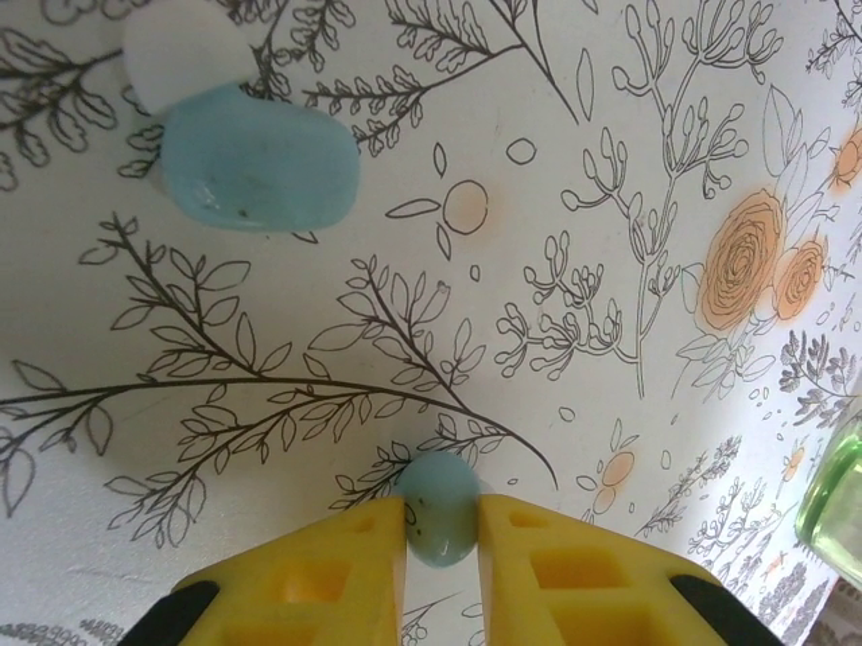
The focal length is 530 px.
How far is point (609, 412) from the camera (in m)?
0.131
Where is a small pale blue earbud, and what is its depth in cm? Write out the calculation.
Pixel: (439, 522)
Endpoints: (428, 451), (456, 563)
Size in pixels = sqrt((456 - 428)**2 + (563 - 451)**2) = 115 px
True size ~ 2.0 cm
Distance = focal length * true size / size in pixels = 530 * 2.0 / 115 = 9.2 cm
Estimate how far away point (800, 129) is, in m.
0.135
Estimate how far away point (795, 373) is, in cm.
19.2
